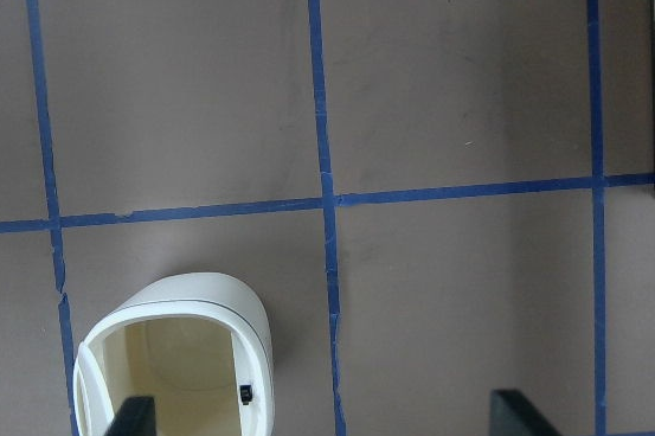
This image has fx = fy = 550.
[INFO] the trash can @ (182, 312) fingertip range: 21 cm
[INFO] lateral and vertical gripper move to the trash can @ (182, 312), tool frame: 8 cm left, 3 cm down
